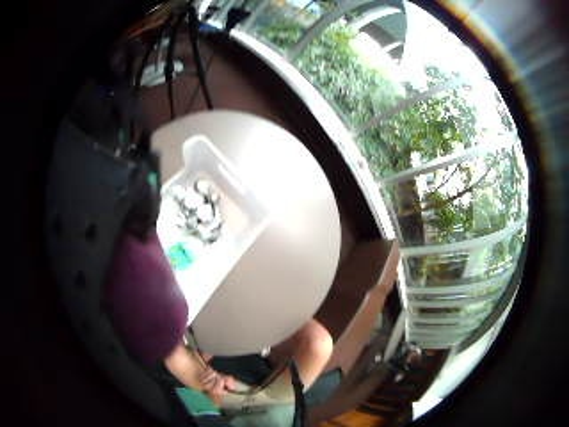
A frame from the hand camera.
Length of the straight line joining point (331, 169) and point (377, 209)? [inches]
=> About 26.8 inches.
Point (331, 169) and point (384, 253): which is further from the camera?
=> Point (331, 169), it's more distant.
How far away does point (208, 217) sit from the point where this was shot? [inches]
=> Maybe 12.4 inches.
Checking: how far is point (230, 128) from my camera right now? [inches]
=> 17.5 inches or so.
Camera distance of point (233, 184)? [inches]
=> It's roughly 12.7 inches from the lens.
How far from the camera would you say point (328, 209) is? [inches]
=> About 24.5 inches.
Point (377, 209) closer than 90 inches to the lens? Write 1 for yes and 0 for no.
=> 1
